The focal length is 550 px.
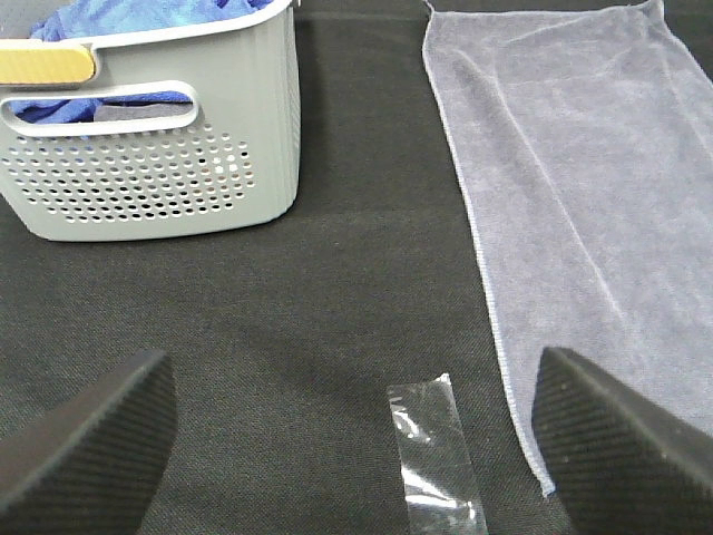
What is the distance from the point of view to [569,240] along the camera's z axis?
1.513 feet

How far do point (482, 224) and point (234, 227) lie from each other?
0.695ft

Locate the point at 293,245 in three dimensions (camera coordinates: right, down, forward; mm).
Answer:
(-51, 2, 461)

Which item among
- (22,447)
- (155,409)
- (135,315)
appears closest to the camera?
(22,447)

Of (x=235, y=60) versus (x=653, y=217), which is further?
(x=653, y=217)

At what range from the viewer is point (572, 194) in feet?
1.627

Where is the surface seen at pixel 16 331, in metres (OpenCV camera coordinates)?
(-0.250, 0.065, 0.411)

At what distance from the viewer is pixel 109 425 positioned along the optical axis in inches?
3.57

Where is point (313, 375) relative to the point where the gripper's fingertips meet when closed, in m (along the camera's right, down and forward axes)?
(-0.029, 0.061, 0.266)

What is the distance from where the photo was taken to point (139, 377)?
101 millimetres

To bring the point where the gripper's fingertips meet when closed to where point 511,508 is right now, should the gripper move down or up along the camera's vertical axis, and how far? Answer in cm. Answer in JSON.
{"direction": "down", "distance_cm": 12.7}

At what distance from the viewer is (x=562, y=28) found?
670 mm

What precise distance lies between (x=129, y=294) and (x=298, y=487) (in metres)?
0.201

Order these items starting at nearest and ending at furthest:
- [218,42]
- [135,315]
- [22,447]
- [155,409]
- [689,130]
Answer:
[22,447]
[155,409]
[218,42]
[135,315]
[689,130]

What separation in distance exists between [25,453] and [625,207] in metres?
0.499

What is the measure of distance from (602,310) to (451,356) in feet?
0.403

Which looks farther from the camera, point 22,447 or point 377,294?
point 377,294

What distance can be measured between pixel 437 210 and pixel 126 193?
254mm

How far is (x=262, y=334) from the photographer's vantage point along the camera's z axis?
16.05 inches

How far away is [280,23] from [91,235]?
233 millimetres

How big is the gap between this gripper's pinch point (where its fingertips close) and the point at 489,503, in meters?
0.259

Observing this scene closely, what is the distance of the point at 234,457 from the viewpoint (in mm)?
351

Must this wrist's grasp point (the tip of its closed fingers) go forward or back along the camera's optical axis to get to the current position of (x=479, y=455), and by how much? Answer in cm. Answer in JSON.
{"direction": "forward", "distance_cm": 23.0}

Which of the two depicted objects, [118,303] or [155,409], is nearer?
[155,409]

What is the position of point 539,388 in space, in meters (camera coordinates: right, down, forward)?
(0.040, 0.031, 0.119)

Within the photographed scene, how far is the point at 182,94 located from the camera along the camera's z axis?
0.371m

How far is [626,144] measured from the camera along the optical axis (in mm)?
538
